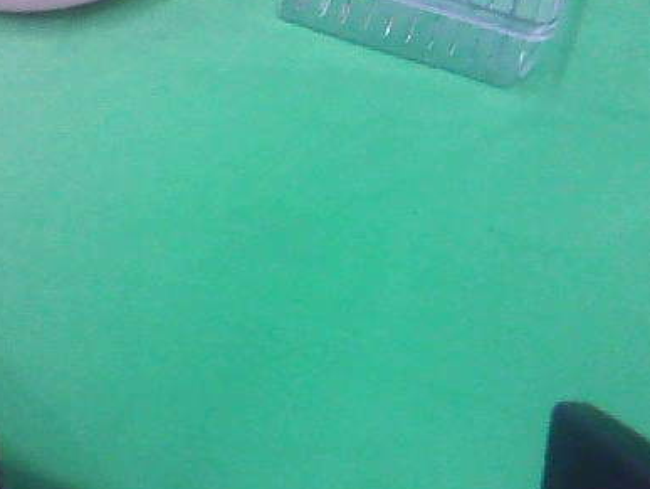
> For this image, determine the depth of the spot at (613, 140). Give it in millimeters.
395
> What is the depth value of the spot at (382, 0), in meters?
0.388
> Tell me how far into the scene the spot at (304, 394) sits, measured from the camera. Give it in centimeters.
33.6
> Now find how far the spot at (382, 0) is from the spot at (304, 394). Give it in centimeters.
18.1
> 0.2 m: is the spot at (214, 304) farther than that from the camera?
yes
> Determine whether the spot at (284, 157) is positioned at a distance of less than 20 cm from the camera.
no
